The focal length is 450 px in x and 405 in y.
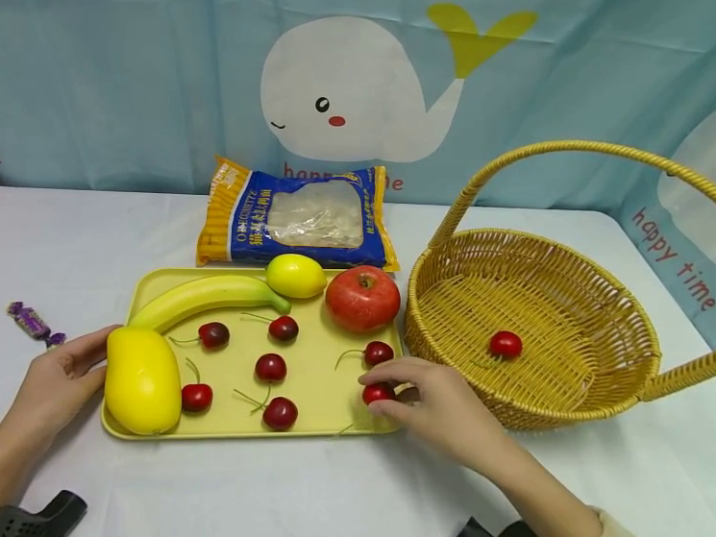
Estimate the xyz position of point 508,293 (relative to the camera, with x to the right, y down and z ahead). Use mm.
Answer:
(191, 35, 600)

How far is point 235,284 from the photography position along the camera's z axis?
49.8cm

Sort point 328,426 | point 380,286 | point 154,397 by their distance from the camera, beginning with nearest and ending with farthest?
point 154,397 → point 328,426 → point 380,286

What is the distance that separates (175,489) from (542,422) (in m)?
0.335

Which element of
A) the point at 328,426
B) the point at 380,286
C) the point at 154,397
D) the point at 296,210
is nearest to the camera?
the point at 154,397

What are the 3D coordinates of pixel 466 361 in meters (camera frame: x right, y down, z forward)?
(0.119, 0.114, 0.524)

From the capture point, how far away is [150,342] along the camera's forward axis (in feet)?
1.391

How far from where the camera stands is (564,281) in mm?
594

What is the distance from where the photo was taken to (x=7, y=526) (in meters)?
0.321

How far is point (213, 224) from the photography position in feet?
1.777

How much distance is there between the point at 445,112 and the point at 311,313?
331 millimetres

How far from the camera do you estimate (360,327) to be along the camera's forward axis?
499 millimetres

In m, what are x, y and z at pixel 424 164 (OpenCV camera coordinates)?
(0.095, -0.168, 0.656)

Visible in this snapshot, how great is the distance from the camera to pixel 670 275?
0.676 metres

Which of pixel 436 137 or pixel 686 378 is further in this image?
pixel 436 137

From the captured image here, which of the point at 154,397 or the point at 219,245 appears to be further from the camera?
the point at 219,245

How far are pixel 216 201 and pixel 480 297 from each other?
0.366 meters

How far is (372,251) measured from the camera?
22.67 inches

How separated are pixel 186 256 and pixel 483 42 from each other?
17.84 inches

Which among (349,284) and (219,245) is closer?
(349,284)

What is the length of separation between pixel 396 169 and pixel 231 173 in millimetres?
241

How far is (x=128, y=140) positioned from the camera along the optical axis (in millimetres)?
585

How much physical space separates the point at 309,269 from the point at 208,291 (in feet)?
0.386
